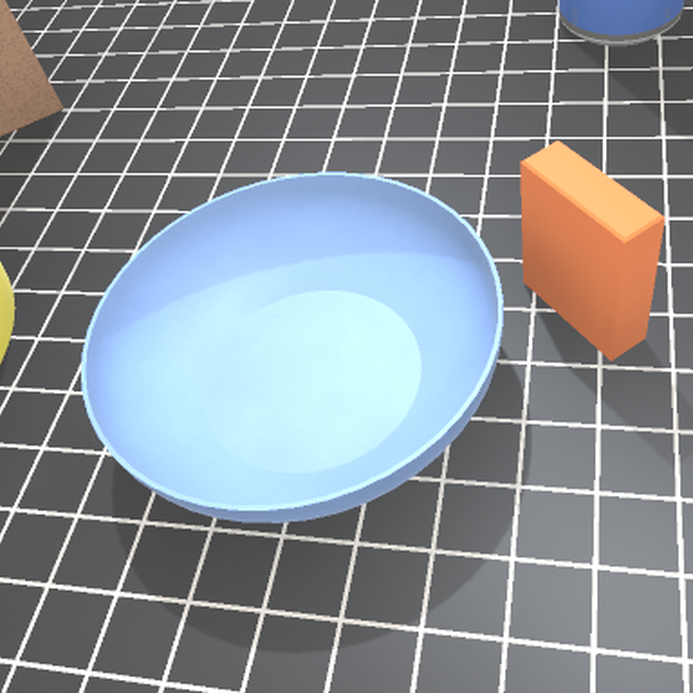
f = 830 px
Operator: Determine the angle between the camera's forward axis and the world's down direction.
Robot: 39 degrees
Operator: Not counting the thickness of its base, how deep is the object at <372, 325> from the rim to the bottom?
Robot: 3 centimetres
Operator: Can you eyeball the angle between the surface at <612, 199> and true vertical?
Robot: 90 degrees
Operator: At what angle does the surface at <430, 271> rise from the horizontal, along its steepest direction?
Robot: 39 degrees
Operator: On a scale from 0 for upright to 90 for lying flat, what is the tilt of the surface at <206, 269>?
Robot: 45 degrees
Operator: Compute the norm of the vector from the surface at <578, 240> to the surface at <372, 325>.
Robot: 8 centimetres
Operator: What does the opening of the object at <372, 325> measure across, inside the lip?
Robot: 12 centimetres
